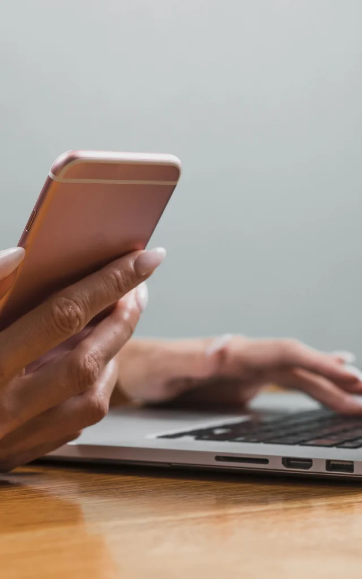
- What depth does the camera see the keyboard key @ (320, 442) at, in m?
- 0.534 metres
